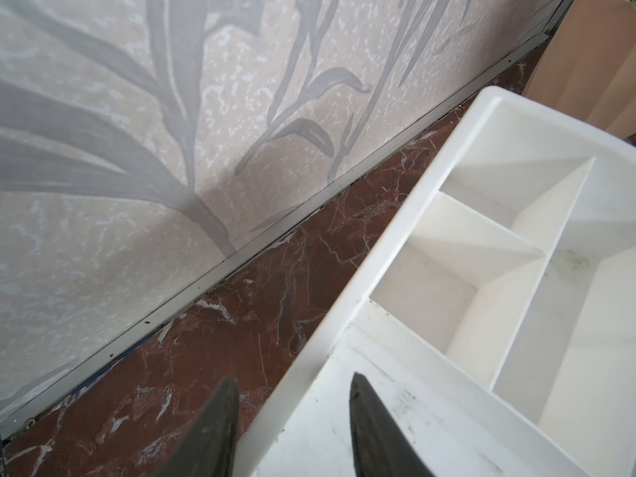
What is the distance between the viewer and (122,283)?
302 mm

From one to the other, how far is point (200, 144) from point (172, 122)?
0.116 ft

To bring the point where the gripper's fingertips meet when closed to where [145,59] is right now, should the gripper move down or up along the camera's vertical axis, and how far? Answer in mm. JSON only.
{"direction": "up", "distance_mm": 165}

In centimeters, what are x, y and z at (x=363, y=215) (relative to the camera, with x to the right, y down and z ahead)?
(6.9, -3.4, 42.7)

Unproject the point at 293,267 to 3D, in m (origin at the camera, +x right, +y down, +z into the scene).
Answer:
(-0.038, 0.040, 0.391)

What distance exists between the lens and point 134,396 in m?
0.322

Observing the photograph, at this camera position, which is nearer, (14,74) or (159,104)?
(14,74)

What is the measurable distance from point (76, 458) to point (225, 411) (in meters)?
0.396

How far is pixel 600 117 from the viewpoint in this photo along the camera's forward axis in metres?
0.402

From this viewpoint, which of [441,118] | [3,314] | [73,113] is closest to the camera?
[73,113]

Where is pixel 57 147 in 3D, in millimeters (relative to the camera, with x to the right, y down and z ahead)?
(-182, -59, 170)

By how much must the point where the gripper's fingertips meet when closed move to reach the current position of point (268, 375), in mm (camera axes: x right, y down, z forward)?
(-56, 113, 242)

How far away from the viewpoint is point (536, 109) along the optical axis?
0.157 metres

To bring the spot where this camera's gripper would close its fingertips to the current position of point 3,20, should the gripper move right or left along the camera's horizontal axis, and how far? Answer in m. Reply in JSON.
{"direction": "left", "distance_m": 0.149}

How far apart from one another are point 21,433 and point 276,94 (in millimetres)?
498

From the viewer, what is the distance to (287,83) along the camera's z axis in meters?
0.271

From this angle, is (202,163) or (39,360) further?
(39,360)

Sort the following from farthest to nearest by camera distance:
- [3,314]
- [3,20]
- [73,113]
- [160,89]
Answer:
[3,314] > [160,89] > [73,113] > [3,20]

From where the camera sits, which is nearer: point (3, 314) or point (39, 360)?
point (3, 314)

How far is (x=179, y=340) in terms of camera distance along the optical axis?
13.75 inches

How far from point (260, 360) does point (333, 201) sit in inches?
9.67

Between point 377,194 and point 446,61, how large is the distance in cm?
23.5

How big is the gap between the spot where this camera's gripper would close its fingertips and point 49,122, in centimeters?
21.5

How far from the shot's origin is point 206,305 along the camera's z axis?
0.368m

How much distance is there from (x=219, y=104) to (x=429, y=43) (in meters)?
0.324

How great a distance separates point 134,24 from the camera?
15.6cm

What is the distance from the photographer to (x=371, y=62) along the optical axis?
1.101 feet
